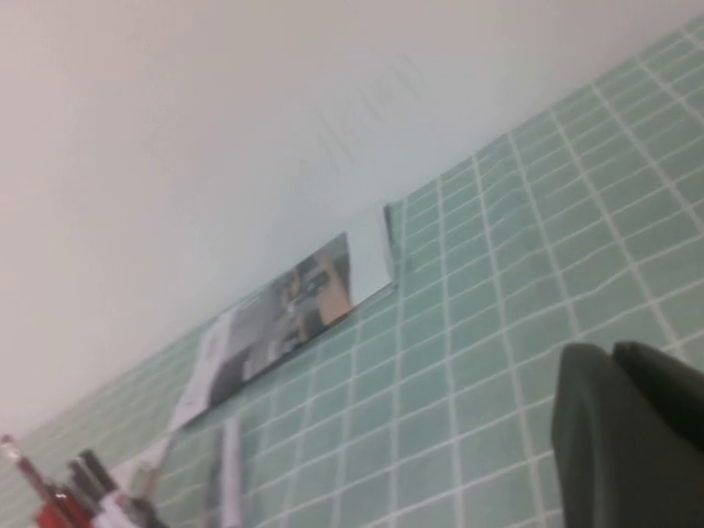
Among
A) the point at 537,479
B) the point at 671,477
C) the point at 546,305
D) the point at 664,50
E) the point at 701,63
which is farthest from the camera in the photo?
the point at 664,50

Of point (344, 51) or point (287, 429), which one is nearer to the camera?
point (287, 429)

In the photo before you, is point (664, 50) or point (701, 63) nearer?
point (701, 63)

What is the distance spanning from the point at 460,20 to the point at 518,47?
69 millimetres

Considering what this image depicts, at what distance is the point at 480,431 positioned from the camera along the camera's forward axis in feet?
1.37

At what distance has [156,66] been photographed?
74.6cm

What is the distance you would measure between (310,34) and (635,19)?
33.2cm

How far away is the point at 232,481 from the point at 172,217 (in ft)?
1.32

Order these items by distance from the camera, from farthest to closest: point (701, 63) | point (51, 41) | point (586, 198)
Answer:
point (51, 41) > point (701, 63) > point (586, 198)

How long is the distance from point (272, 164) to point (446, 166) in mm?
206

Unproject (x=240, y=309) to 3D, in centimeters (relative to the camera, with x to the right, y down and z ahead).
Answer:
(-13.4, 5.0, 86.4)

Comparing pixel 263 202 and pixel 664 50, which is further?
pixel 263 202

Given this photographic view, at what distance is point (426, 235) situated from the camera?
2.245ft

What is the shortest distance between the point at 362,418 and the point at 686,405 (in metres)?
0.43

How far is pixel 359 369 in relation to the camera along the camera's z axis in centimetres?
56.8

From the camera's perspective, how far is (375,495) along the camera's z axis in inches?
17.05

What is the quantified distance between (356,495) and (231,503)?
138 millimetres

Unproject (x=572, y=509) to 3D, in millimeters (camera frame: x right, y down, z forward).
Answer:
(36, 38, 106)

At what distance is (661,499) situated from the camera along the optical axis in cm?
6.8

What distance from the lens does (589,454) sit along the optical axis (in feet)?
0.31

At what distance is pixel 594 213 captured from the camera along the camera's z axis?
0.52 m

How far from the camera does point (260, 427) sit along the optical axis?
602 mm

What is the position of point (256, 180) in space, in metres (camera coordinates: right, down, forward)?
(-0.105, -0.111, 0.810)
